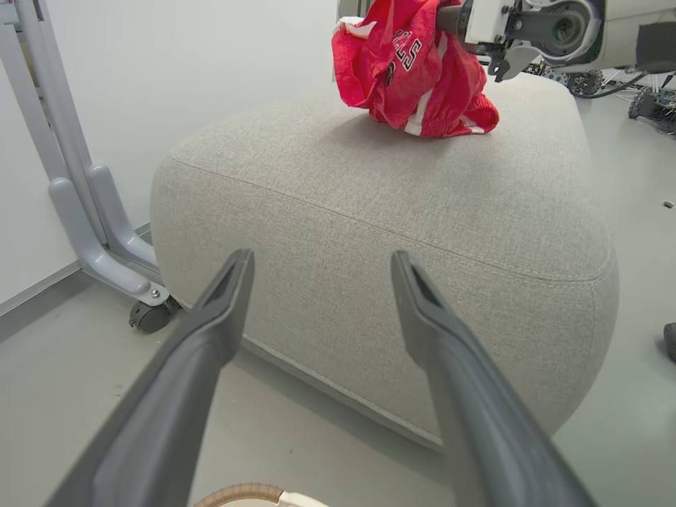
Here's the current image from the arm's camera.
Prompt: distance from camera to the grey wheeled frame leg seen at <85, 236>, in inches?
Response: 23.0 in

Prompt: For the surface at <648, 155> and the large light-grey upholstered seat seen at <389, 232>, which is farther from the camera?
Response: the surface at <648, 155>

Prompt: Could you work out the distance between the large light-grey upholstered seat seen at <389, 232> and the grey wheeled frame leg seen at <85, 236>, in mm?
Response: 569 mm

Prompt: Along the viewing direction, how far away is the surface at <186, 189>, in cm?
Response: 39.7 cm

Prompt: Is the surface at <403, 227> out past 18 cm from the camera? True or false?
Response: true

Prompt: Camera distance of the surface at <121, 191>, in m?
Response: 0.639 m

